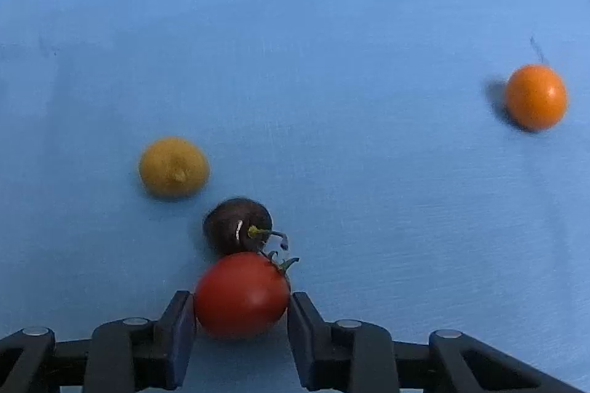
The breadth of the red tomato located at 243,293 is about 3.1 cm.
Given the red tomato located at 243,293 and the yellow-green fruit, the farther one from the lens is the yellow-green fruit.
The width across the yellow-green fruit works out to 2.9 cm.
